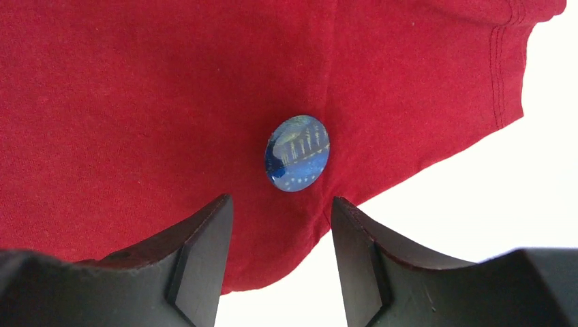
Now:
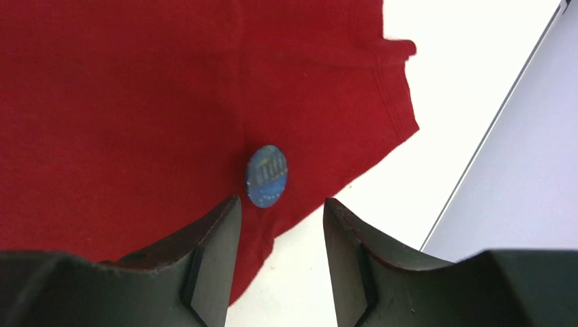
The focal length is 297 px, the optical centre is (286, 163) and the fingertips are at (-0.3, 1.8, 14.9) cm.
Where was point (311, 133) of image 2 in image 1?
[400, 101]
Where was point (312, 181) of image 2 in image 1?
[389, 158]
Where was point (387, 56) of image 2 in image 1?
[525, 11]
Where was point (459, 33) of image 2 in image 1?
out of view
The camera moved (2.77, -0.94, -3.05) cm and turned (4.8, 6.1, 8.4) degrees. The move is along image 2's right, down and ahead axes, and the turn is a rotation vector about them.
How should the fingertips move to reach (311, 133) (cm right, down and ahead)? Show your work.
In image 1: (400, 101)
Lens distortion: small
With the camera's turn undone = (400, 101) rotated by (-4.8, -6.1, -8.4) degrees = (356, 115)
Disparity in x = 356 - 311 = 45 px
Pixels from centre = 356 - 286 = 70 px
Depth = (focal length · move right - pixels from centre · move ahead) / disparity = (297 · 2.77 - 70 · (-3.05)) / 45 = (822.69 - (-213.5)) / 45 = 1036.19 / 45 = 23.0 cm
Right of the camera = (x - centre x) · depth / focal length = (311 - 286) · 23.0 / 297 = 1.9 cm
Down from the camera = (y - centre y) · depth / focal length = (133 - 163) · 23.0 / 297 = -2.3 cm
From the fingertips = (right, down, depth) - fingertips = (1.9, -2.3, 23.0) - (-0.3, 1.8, 14.9) = (2.2, -4.1, 8.1) cm
Would the fingertips close on that exact spot? no
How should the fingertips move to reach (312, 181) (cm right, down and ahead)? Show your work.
In image 1: (389, 158)
Lens distortion: small
With the camera's turn undone = (389, 158) rotated by (-4.8, -6.1, -8.4) degrees = (355, 170)
Disparity in x = 355 - 312 = 43 px
Pixels from centre = 355 - 286 = 69 px
Depth = (focal length · move right - pixels from centre · move ahead) / disparity = (297 · 2.77 - 69 · (-3.05)) / 43 = (822.69 - (-210.45)) / 43 = 1033.14 / 43 = 24.0 cm
Right of the camera = (x - centre x) · depth / focal length = (312 - 286) · 24.0 / 297 = 2.1 cm
Down from the camera = (y - centre y) · depth / focal length = (181 - 163) · 24.0 / 297 = 1.5 cm
From the fingertips = (right, down, depth) - fingertips = (2.1, 1.5, 24.0) - (-0.3, 1.8, 14.9) = (2.4, -0.3, 9.1) cm
Would the fingertips close on that exact spot? no
